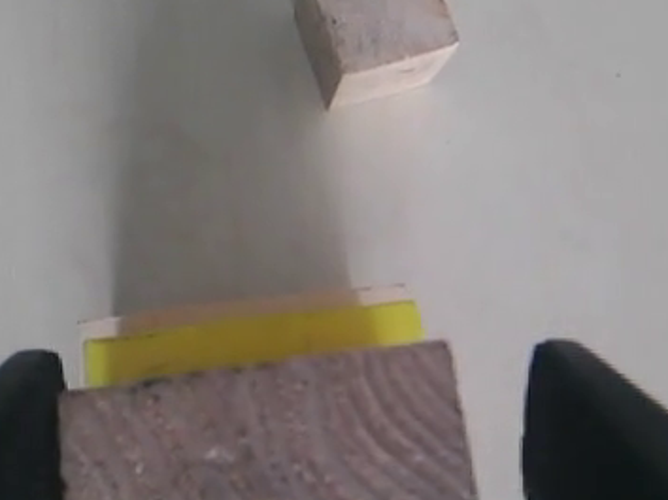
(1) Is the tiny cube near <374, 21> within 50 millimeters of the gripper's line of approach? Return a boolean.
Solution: true
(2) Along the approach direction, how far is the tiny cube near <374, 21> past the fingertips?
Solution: 183 millimeters
